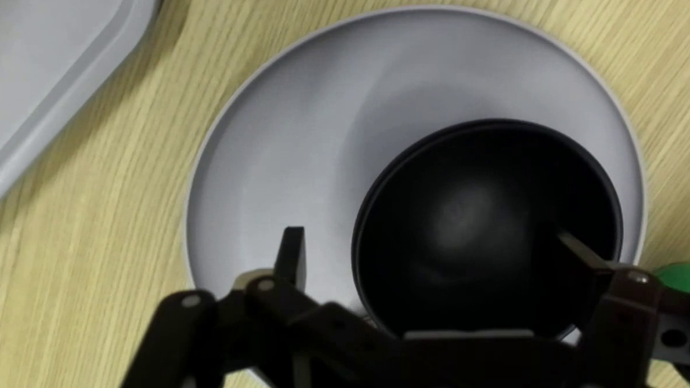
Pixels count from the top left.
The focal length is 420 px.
Query: How far is the surface at (481,258) from me, looking through this camera?
Result: 248 mm
Query: Work out how far the surface at (158,145) is from the camera's viewpoint.
Result: 237 mm
Query: what is distance of the surface at (29,50) to the camera
Result: 215 mm
Query: How far does the surface at (676,94) lie from the point of view of this shot?
Result: 238 mm
